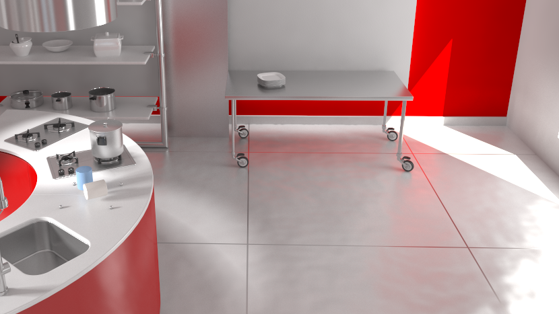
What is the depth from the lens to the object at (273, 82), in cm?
523.6
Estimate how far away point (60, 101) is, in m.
5.449
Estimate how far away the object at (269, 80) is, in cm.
522.9
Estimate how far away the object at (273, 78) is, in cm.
522.1
